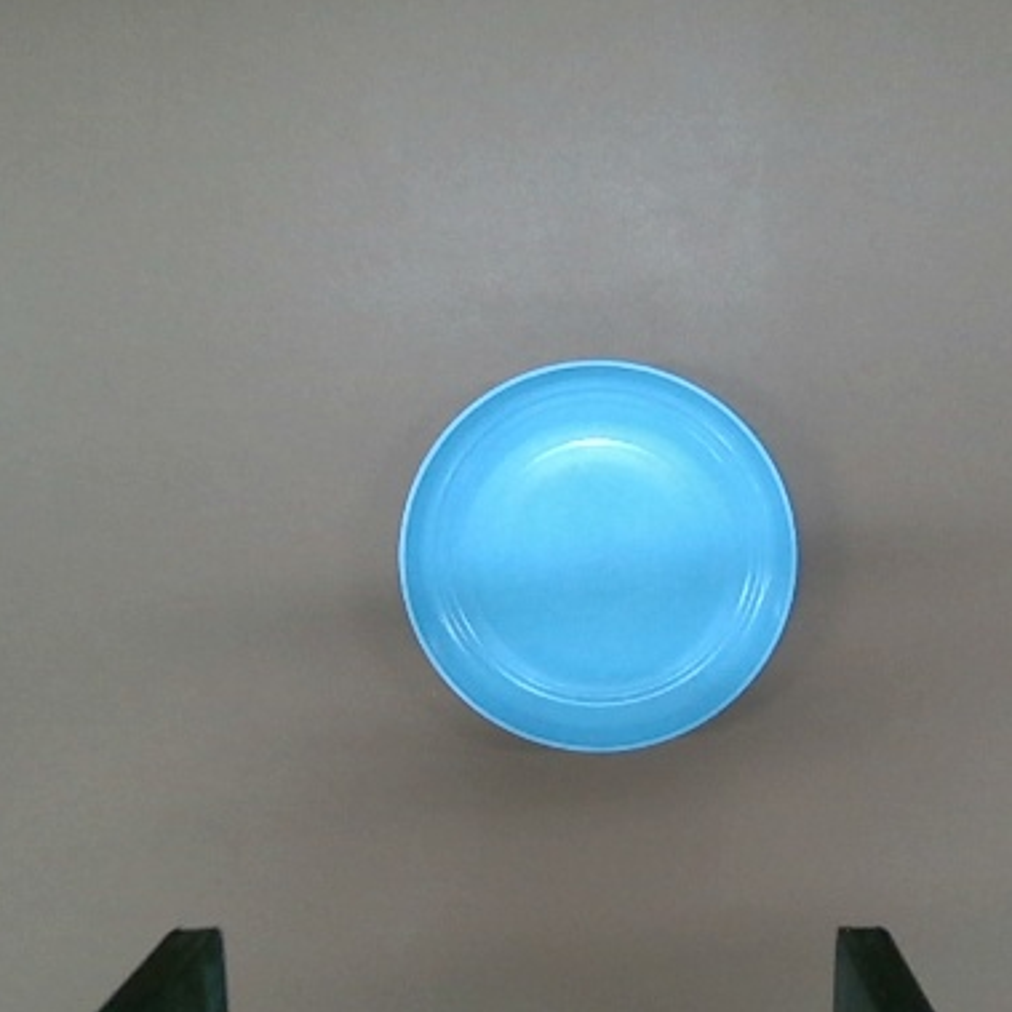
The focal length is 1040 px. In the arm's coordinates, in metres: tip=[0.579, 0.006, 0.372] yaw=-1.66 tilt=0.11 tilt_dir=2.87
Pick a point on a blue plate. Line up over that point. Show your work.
Blue plate: at (599, 535)
Spot straight below the gripper: (593, 536)
Gap right in the picture: about 0.003 m
Gap up in the picture: about 0.001 m
Picture right, in the arm's axes = (cos(yaw), sin(yaw)) = (cos(-1.66), sin(-1.66)) = (-0.089, -0.996)
Picture up, in the arm's axes = (-sin(yaw), cos(yaw)) = (0.996, -0.089)
Move = gap right * picture right + gap up * picture up = 0.003 * (-0.089, -0.996) + 0.001 * (0.996, -0.089) = (0.001, -0.003) m
Goal = tip + move = (0.579, 0.006) + (0.001, -0.003) = (0.580, 0.003) m
Distance to move = sqrt(0.001^2 + (-0.003)^2) = 0.003 m
Lined up before moving (within 0.02 m)? 0.003 < 0.02, so yes
